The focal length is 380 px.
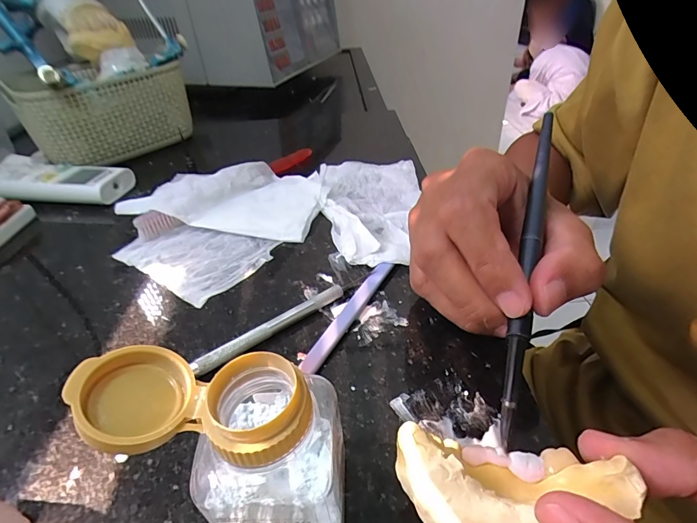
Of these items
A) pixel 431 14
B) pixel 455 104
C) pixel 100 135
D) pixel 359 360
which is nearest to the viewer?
pixel 359 360

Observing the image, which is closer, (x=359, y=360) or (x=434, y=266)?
(x=434, y=266)

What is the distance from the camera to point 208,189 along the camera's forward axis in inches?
12.16

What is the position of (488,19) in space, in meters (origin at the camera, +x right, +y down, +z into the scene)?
(0.497, -0.856, 1.344)

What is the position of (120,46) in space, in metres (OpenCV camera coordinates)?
(-0.237, -0.223, 0.395)

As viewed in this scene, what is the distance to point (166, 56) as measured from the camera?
42.8 centimetres

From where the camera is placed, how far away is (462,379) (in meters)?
0.18

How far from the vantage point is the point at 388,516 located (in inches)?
5.43

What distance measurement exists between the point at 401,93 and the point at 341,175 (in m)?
1.00

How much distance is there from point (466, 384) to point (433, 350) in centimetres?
2.4

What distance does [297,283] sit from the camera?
0.24 meters

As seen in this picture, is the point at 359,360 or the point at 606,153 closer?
the point at 359,360

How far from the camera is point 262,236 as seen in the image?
0.28 m

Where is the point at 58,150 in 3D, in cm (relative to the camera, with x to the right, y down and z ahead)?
(-28.7, -10.9, 37.6)

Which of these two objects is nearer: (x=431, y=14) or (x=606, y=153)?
(x=606, y=153)

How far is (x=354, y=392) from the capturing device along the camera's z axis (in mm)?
179

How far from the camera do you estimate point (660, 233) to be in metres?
0.25

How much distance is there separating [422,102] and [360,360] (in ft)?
4.23

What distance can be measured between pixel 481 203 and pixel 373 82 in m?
1.07

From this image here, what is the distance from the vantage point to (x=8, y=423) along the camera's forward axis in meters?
0.18

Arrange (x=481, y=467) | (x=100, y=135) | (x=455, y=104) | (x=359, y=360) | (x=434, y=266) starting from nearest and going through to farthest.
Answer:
(x=481, y=467) → (x=434, y=266) → (x=359, y=360) → (x=100, y=135) → (x=455, y=104)

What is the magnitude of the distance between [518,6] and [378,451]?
5.624 ft

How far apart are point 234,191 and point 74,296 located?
0.14 meters
